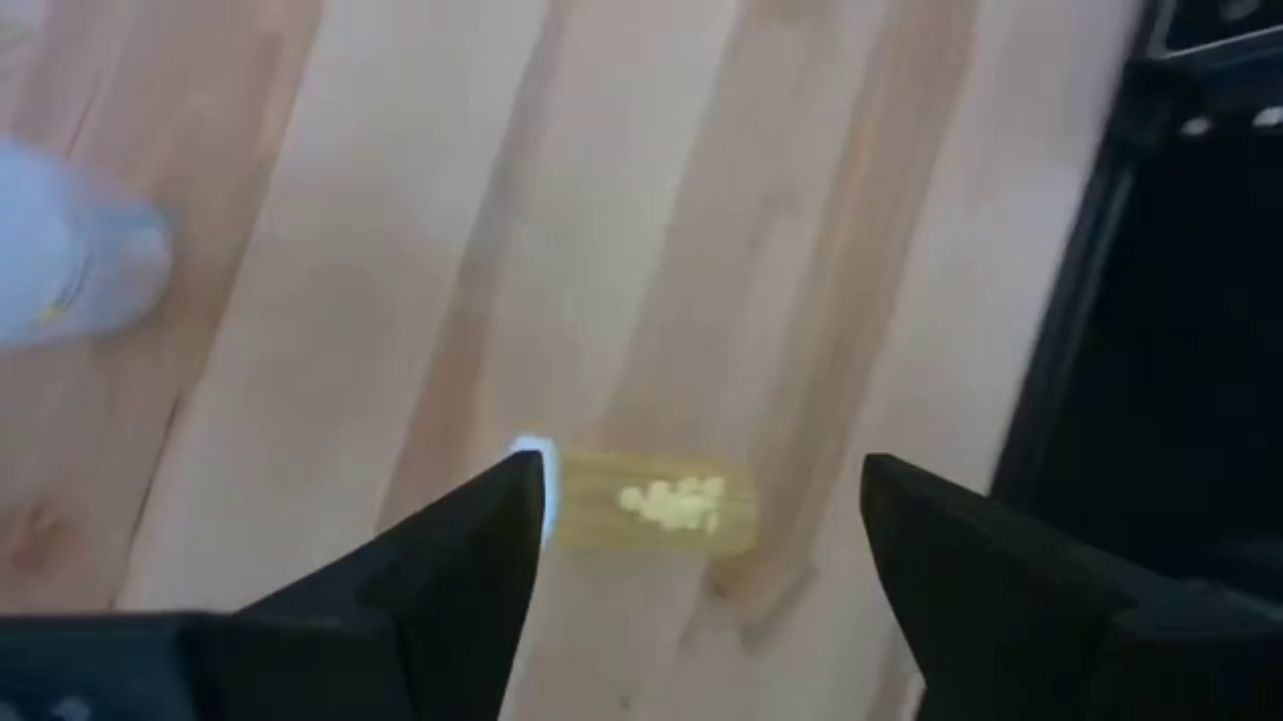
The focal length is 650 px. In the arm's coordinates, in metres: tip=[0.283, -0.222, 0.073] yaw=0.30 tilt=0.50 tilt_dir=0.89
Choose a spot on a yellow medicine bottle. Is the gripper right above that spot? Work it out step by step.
Yellow medicine bottle: pixel (652, 503)
Where the gripper would land: (582, 422)
Error right in the picture ≈ 0.018 m
Error up in the picture ≈ -0.023 m
Picture right, in the arm's axes = (cos(yaw), sin(yaw)) = (cos(0.30), sin(0.30)) = (0.955, 0.296)
Picture up, in the arm's axes = (-sin(yaw), cos(yaw)) = (-0.296, 0.955)
Move = error right * picture right + error up * picture up = 0.018 * (0.955, 0.296) + (-0.023) * (-0.296, 0.955) = (0.024, -0.017) m
Goal = tip + move = (0.283, -0.222) + (0.024, -0.017) = (0.307, -0.239) m
Distance to move = sqrt(0.024^2 + (-0.017)^2) = 0.029 m
Lined up (within 0.02 m)? 0.029 >= 0.02, so no
